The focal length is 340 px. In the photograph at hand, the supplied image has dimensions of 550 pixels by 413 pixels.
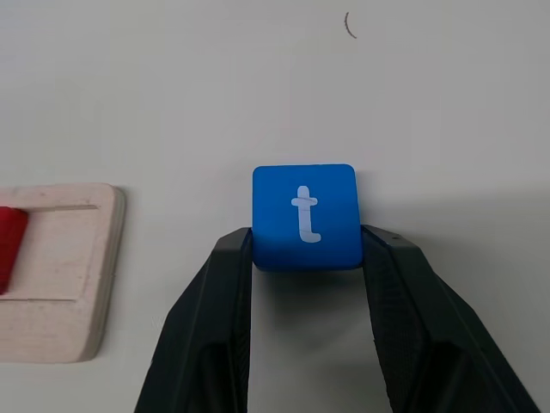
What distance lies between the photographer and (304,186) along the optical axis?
0.335 feet

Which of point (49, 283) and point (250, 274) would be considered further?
point (49, 283)

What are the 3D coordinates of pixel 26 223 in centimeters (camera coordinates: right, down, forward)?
(-10.0, 0.9, 14.3)

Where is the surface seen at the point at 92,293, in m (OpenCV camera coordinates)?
(-0.065, 0.034, 0.128)

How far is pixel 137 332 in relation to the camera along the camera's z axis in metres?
0.123

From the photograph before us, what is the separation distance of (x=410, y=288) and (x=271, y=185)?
0.165ft

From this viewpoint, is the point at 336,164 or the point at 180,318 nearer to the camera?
the point at 180,318

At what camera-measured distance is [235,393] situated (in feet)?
0.216

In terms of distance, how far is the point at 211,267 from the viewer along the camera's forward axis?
7.4 cm

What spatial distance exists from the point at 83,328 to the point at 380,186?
0.121 metres

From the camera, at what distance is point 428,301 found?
0.064m

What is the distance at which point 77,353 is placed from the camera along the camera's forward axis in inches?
4.85

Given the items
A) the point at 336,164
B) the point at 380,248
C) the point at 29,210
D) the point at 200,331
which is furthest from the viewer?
the point at 29,210

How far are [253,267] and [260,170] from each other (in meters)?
0.037

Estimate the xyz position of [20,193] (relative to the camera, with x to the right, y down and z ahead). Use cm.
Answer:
(-10.5, -0.4, 14.7)

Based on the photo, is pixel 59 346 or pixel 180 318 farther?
pixel 59 346

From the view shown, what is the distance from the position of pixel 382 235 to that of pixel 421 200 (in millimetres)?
46

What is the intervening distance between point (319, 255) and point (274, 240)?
0.043 ft

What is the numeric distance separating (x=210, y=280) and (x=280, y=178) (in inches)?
1.71

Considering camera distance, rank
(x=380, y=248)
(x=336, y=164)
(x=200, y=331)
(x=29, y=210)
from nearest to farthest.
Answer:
(x=200, y=331) < (x=380, y=248) < (x=336, y=164) < (x=29, y=210)

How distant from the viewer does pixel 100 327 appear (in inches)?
4.94

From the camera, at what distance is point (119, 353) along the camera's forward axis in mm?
122

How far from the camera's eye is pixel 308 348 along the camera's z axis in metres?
0.105
